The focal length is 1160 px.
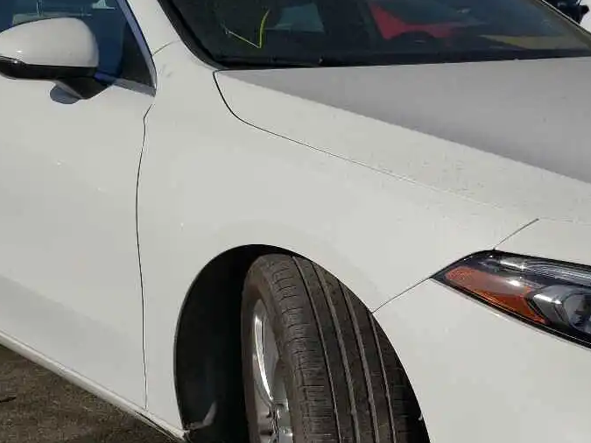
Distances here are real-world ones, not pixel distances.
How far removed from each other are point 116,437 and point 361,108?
145 centimetres

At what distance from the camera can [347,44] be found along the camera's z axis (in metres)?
2.83

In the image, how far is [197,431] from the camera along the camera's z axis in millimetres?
2536

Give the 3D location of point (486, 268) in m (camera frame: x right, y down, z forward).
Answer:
(0.31, 0.07, 1.83)

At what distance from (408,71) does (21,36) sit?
868 mm

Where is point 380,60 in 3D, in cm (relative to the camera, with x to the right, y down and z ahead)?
(20, -38, 272)

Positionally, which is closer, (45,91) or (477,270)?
(477,270)

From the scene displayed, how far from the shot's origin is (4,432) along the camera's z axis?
11.2 feet

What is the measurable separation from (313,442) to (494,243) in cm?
51

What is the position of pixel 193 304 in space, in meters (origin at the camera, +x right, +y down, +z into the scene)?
(-0.21, 0.17, 2.43)

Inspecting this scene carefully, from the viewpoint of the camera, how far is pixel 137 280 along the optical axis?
2.55 meters

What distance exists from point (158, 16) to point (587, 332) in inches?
54.5

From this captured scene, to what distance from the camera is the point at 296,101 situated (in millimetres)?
2323

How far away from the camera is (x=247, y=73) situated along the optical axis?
251 cm

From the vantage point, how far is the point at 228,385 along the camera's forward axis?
2.54m

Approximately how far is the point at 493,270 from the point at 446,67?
97cm

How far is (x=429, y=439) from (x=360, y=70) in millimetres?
951

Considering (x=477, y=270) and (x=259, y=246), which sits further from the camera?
(x=259, y=246)

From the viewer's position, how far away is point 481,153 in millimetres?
2048

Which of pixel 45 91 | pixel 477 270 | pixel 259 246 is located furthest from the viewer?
pixel 45 91

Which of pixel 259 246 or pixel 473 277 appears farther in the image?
pixel 259 246

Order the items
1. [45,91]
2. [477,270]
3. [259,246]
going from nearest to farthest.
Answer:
[477,270]
[259,246]
[45,91]

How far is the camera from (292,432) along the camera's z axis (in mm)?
2160
